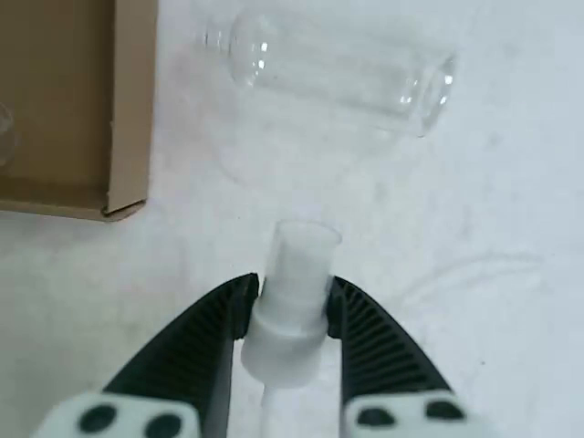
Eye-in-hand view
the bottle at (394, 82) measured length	5 inches
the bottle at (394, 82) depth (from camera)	8 inches
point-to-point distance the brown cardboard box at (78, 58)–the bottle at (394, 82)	6 inches
